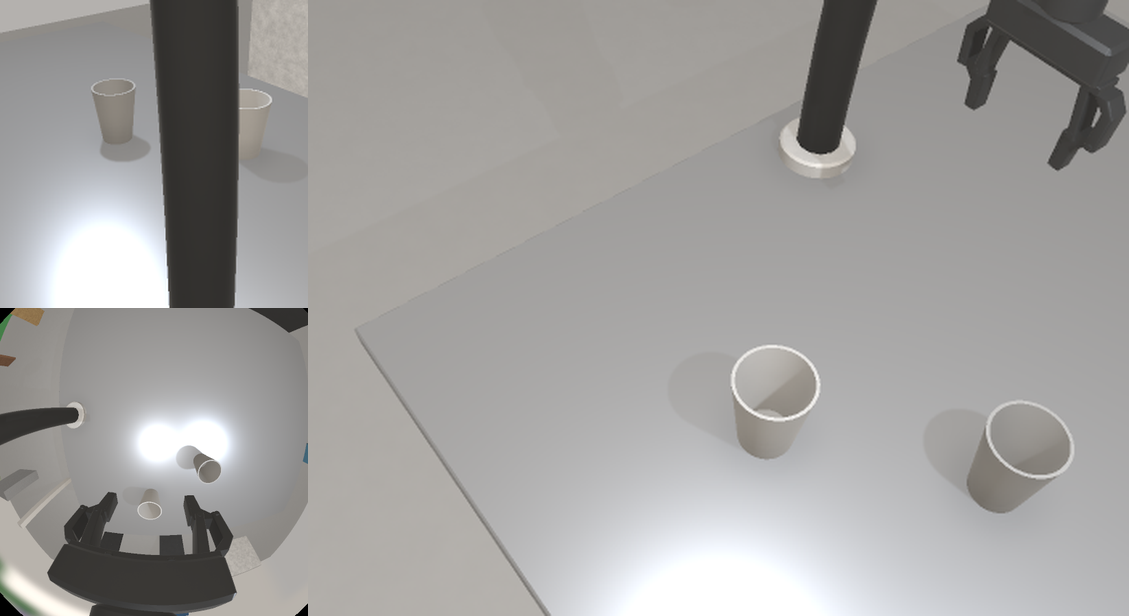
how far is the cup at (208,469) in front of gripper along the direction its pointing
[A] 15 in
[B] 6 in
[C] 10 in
C
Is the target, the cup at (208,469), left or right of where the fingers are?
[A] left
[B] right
B
